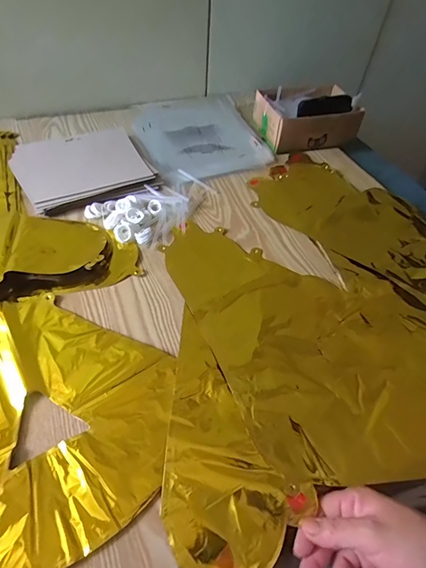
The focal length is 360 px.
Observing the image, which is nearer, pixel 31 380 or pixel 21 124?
pixel 31 380

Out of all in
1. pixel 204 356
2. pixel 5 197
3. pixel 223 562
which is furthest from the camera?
pixel 5 197

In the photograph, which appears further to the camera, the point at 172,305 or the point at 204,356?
the point at 172,305

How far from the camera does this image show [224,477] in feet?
1.090

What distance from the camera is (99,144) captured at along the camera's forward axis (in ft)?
2.177

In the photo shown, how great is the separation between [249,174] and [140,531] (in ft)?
1.854

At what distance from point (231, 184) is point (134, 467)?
482 mm

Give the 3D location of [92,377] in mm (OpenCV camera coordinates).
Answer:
(-132, 102, 391)

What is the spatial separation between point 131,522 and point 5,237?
38.9cm

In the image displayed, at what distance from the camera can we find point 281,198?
2.061 feet

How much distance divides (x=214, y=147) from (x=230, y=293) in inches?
13.92

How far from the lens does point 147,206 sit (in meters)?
0.577

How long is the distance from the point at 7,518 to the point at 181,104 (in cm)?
75.1

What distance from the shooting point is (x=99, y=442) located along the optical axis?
0.348m

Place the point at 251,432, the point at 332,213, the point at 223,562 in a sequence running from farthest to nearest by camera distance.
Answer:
the point at 332,213 → the point at 251,432 → the point at 223,562

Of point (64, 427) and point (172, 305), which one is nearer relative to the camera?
point (64, 427)

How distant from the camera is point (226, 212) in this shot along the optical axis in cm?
59.2

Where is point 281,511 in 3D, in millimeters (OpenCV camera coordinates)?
(60, 200, 316)

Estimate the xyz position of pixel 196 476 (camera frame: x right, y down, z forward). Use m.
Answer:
(-0.015, 0.178, 0.332)

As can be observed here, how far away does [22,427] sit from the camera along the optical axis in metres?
0.357

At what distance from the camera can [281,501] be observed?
0.319 metres

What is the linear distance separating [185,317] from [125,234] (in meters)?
0.168

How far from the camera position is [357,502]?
0.311 m
